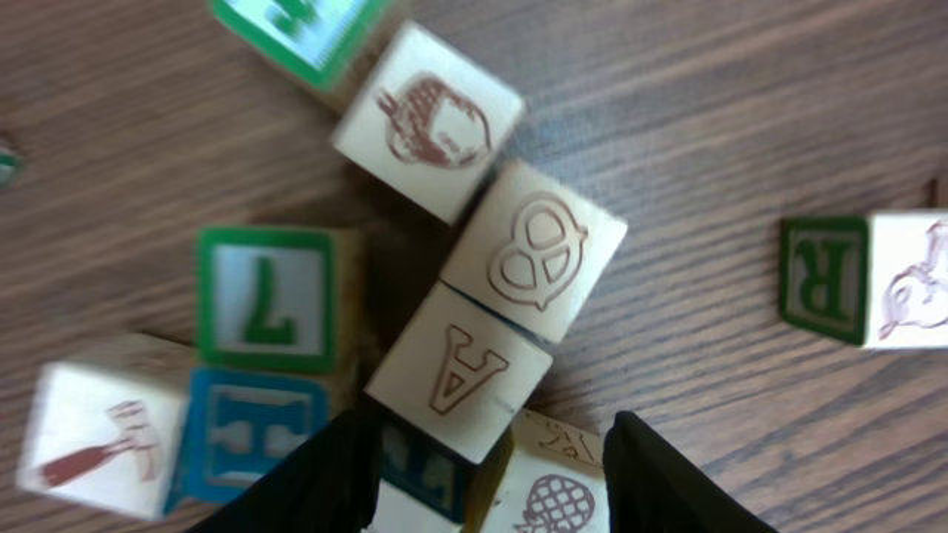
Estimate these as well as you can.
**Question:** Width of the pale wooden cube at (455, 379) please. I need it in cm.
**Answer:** 2.9 centimeters.

